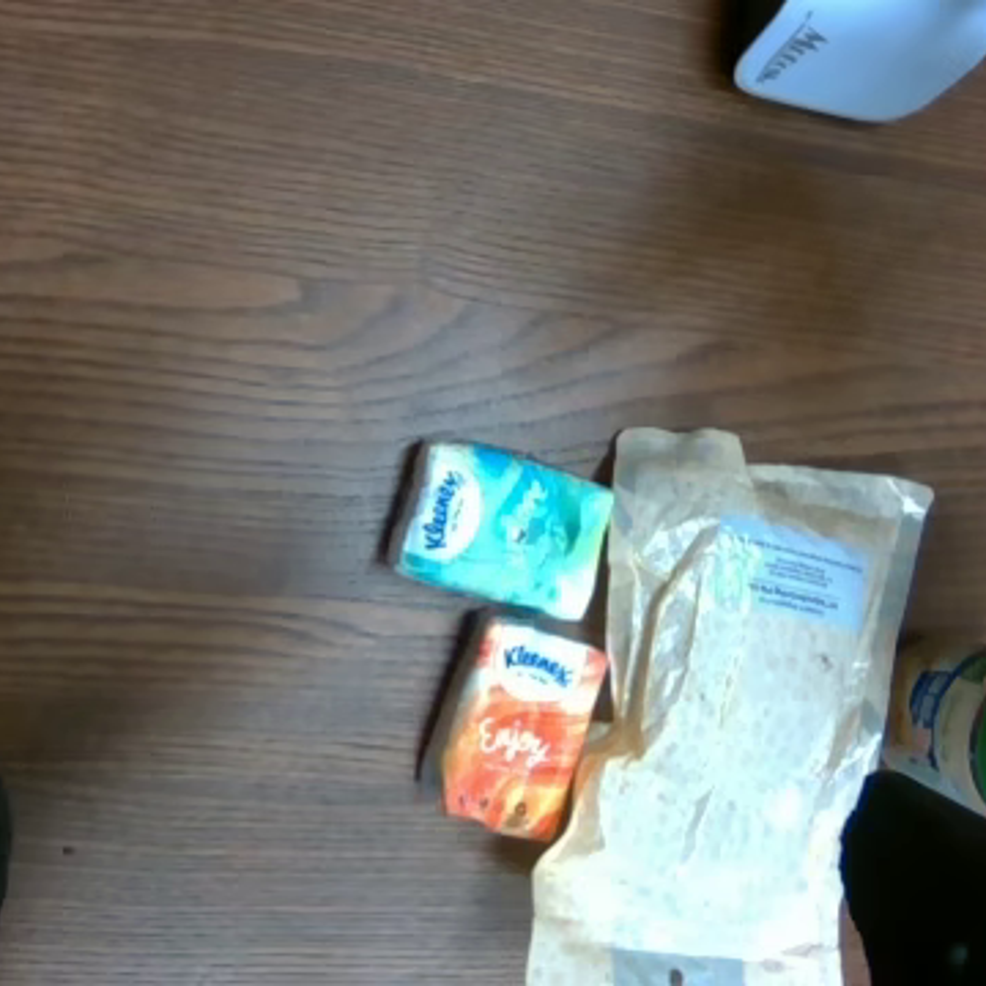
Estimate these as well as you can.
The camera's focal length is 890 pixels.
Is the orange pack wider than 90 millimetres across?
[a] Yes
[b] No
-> [b] No
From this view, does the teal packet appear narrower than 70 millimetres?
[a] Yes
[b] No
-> [a] Yes
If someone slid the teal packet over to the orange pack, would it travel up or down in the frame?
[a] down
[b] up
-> [a] down
